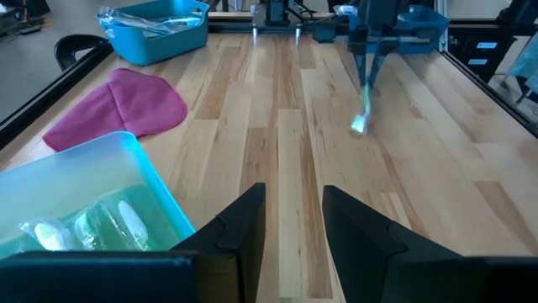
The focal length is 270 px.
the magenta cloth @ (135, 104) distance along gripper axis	325 millimetres.
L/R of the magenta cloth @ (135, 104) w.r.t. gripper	Left.
